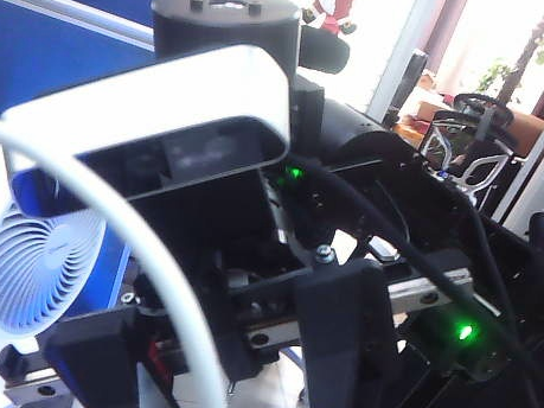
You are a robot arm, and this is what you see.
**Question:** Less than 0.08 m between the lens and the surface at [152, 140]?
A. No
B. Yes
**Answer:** A.

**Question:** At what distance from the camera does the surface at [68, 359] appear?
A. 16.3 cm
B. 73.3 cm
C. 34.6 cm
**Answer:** A.

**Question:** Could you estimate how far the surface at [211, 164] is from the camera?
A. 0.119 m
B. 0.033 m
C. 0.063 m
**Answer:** A.

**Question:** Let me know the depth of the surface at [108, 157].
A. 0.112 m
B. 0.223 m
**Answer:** A.

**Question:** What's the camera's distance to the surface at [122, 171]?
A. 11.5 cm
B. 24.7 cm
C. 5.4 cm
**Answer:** A.

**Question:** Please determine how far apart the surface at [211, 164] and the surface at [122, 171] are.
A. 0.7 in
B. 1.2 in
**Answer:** A.

